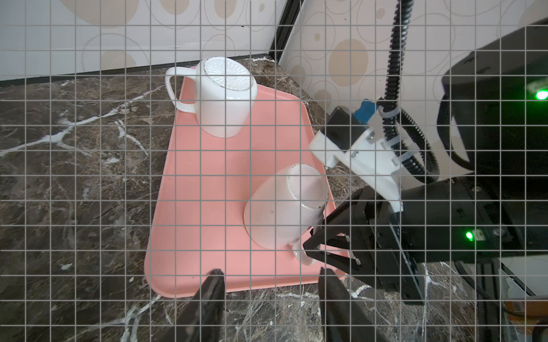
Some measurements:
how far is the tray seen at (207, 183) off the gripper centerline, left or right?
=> 89 millimeters to the left
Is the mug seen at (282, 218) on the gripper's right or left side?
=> right
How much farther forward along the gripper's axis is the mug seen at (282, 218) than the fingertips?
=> 103 millimeters
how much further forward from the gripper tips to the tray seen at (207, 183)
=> 179 millimeters
